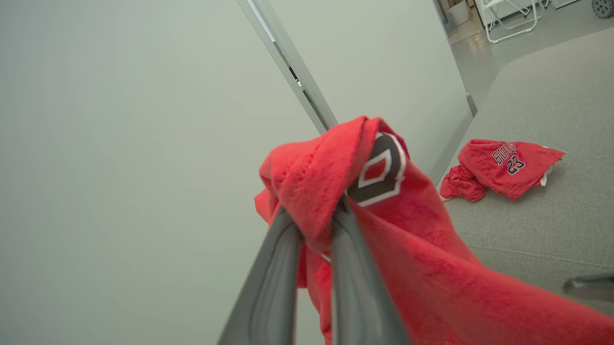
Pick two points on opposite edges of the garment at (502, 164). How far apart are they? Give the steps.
Real size ~ 10.4 cm
Endpoints: (501, 193), (504, 141)
Size in the image = sqrt((504 - 501)**2 + (193 - 141)**2) = 52 px
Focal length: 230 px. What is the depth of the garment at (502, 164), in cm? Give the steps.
Depth = focal length * real size / size in the image = 230 * 10.4 / 52 = 46.0 cm
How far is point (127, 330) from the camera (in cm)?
41.9
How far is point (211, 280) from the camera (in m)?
0.512
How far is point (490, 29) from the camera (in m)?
2.886
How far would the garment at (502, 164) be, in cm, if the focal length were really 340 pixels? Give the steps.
Depth = focal length * real size / size in the image = 340 * 10.4 / 52 = 68.0 cm
